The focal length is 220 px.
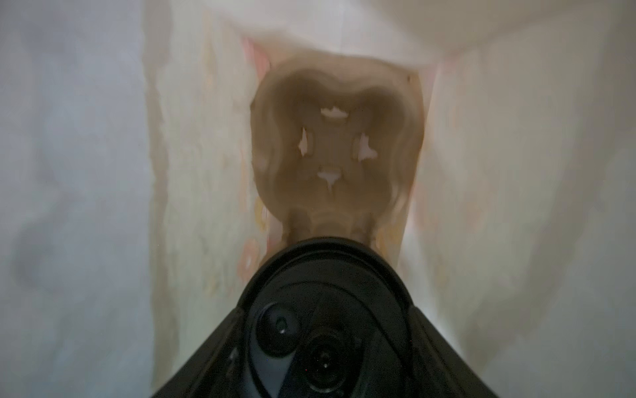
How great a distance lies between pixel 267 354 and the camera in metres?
0.075

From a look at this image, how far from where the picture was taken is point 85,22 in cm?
17.0

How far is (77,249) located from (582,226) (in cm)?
43.6

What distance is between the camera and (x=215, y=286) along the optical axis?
0.726 feet

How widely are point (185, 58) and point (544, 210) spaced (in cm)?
32.9

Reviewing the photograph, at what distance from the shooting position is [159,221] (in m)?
0.214

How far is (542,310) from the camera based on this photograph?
192mm

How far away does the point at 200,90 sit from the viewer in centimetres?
19.4

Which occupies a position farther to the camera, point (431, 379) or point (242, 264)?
point (242, 264)

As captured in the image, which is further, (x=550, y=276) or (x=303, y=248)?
(x=550, y=276)

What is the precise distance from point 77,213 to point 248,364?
237 mm

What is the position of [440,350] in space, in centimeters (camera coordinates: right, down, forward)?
(3.3, 4.3, 6.5)

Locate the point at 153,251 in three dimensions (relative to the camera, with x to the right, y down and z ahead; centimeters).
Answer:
(-16.9, 5.3, 21.7)

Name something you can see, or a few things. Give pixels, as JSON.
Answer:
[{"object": "lidded takeout coffee", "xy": [323, 272]}, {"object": "cup carrier", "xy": [337, 144]}]

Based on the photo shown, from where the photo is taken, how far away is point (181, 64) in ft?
0.616

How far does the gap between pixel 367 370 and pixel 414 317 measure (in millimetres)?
23

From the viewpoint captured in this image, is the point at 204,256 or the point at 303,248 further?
the point at 204,256

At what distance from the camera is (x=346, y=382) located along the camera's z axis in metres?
0.076
